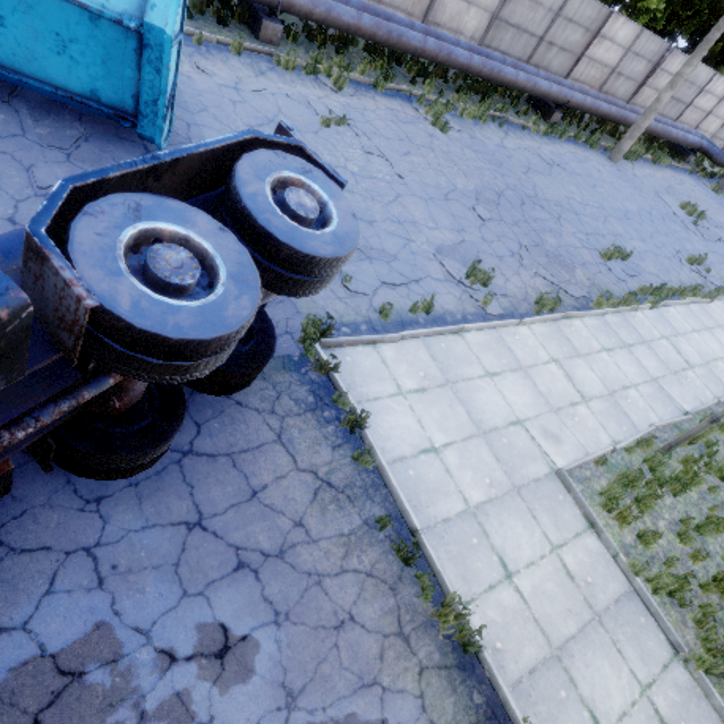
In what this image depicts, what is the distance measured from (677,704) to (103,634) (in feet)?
22.7

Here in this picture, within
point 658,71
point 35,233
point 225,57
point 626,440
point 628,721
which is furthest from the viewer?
point 658,71

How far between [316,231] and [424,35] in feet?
46.4

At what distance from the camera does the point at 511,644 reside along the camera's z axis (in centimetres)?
573

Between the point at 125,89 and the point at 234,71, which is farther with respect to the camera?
the point at 234,71

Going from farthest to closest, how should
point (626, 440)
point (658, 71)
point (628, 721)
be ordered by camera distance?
point (658, 71) > point (626, 440) > point (628, 721)

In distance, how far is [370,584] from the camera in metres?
5.57

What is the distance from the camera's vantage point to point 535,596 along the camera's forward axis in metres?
6.28

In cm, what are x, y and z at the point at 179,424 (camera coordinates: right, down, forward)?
(-184, 66, 531)

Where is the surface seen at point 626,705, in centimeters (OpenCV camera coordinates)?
(330, 429, 576)

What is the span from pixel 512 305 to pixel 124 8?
26.1 feet

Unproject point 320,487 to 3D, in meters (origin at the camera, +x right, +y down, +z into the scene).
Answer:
(-0.49, 1.55, 6.13)

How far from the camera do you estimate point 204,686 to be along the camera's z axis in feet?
14.5

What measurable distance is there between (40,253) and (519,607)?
20.1 ft

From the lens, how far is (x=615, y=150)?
833 inches

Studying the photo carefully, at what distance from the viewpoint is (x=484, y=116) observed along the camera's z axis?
17.0 meters

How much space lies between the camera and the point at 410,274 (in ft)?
32.0

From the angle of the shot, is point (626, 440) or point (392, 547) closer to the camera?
point (392, 547)

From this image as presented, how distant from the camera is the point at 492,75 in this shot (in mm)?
17584

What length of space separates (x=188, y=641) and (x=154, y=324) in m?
3.06

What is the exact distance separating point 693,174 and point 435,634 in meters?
30.9

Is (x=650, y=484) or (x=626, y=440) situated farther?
(x=626, y=440)

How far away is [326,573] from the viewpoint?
547 cm
